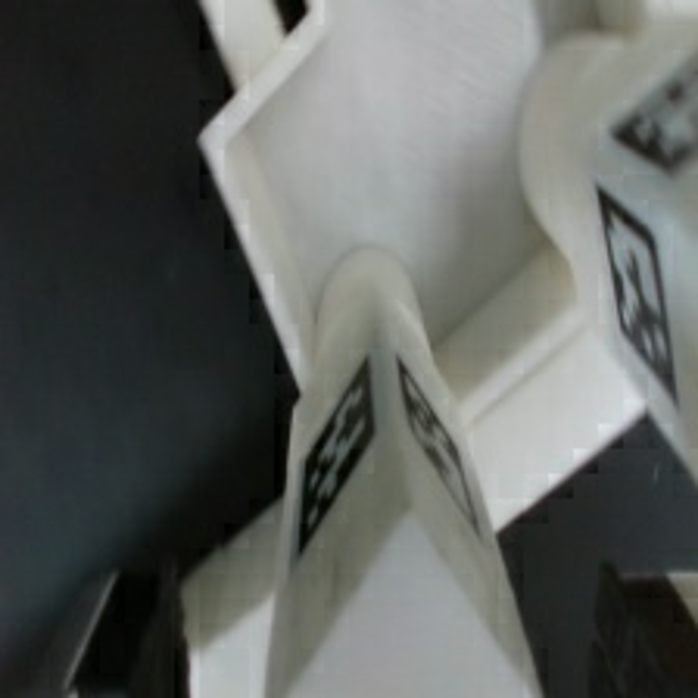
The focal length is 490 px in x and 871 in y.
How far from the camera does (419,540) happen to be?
0.066 m

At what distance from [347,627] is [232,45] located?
8.5 centimetres

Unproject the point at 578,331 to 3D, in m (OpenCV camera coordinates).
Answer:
(0.058, -0.002, 0.128)

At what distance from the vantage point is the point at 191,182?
144mm

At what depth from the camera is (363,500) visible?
0.255ft

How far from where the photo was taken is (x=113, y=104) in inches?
5.46

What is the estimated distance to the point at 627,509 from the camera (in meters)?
0.174

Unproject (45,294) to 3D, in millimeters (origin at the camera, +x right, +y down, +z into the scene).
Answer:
(-94, -8, 150)

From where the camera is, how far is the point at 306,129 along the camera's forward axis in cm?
14.0

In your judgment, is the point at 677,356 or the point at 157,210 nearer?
the point at 677,356

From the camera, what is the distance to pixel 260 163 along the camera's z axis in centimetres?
14.1

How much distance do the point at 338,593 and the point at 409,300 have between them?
0.077 m

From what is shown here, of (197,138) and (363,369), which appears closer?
(363,369)

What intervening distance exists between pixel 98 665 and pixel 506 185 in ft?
0.405

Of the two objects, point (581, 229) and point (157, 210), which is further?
point (157, 210)

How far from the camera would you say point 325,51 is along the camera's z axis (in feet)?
0.445

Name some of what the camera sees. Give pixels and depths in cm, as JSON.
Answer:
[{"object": "upright post", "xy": [391, 468], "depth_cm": 7.6}]

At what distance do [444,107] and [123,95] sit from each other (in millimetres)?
90
